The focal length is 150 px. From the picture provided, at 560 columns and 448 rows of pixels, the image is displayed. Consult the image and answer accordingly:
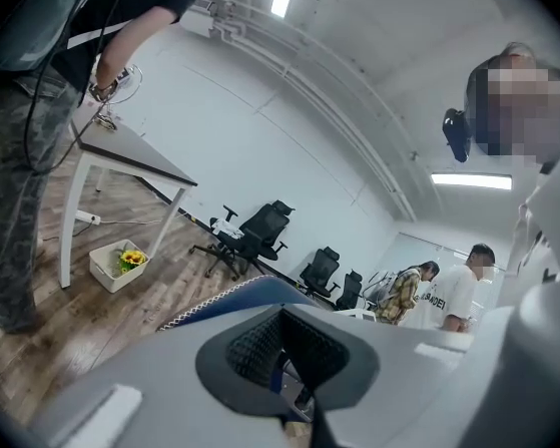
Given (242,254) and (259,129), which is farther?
(259,129)

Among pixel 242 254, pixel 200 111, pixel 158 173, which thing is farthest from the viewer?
pixel 200 111

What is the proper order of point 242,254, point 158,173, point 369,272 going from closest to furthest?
1. point 158,173
2. point 242,254
3. point 369,272

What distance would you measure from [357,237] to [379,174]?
135.0 cm

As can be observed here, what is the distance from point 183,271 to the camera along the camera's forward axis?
1.240m

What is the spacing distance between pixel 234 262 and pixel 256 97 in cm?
277.5

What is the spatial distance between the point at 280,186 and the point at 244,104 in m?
1.573

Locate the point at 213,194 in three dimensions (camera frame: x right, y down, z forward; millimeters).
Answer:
(-1080, -483, 2347)

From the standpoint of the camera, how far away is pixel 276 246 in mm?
2680

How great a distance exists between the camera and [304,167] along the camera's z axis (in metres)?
2.591

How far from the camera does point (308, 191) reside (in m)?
2.673

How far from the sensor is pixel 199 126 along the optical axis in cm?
210.5

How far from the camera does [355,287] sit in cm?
260.0

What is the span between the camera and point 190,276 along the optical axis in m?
1.252

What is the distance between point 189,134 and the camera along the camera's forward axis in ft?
6.868

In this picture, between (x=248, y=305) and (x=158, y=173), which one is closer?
(x=248, y=305)

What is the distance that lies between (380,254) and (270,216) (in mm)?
2935

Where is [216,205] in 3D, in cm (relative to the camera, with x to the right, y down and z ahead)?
(-104.0, -30.4, 238.6)

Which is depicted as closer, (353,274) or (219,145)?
(219,145)

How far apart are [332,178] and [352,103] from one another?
5.141ft

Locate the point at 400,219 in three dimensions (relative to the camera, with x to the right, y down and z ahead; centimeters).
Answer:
(301.0, -13.0, 320.5)

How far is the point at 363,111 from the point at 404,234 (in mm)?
2764

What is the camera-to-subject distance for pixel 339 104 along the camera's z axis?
2353mm
